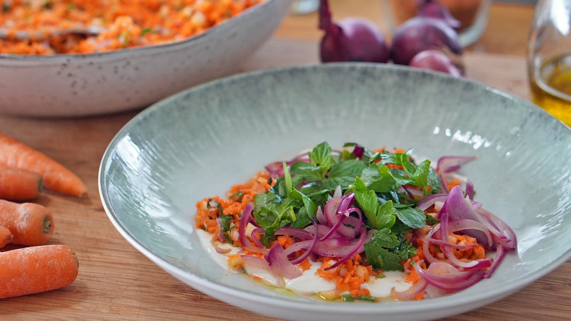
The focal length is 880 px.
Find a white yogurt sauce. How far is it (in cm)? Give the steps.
Position in the image: (307, 275)
Edges: (206, 251), (406, 289)
Span in the image = √((406 − 206)² + (289 − 251)²) = 204 px
True span ≈ 10.8 cm
Depth = focal length × true span ÷ span in the image = 880 × 10.8 ÷ 204 = 46.6 cm
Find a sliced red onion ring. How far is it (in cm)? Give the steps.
Position in the image: (449, 276)
Edges: (416, 272), (480, 280)
Span in the image = √((480 − 416)² + (280 − 272)²) = 64 px
True span ≈ 3.4 cm
Depth = focal length × true span ÷ span in the image = 880 × 3.4 ÷ 64 = 46.8 cm
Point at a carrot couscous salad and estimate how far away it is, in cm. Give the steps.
Position in the image: (357, 227)
Edges: (195, 220), (512, 231)
Span in the image = √((512 − 195)² + (231 − 220)²) = 317 px
True span ≈ 17.4 cm
Depth = focal length × true span ÷ span in the image = 880 × 17.4 ÷ 317 = 48.3 cm
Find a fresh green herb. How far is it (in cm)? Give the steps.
Position in the image: (366, 190)
Edges: (257, 195), (436, 192)
Span in the image = √((436 − 257)² + (195 − 192)²) = 179 px
True span ≈ 10.1 cm
Depth = focal length × true span ÷ span in the image = 880 × 10.1 ÷ 179 = 49.7 cm
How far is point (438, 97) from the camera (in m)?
0.62
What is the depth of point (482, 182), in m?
0.56
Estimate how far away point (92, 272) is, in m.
0.51
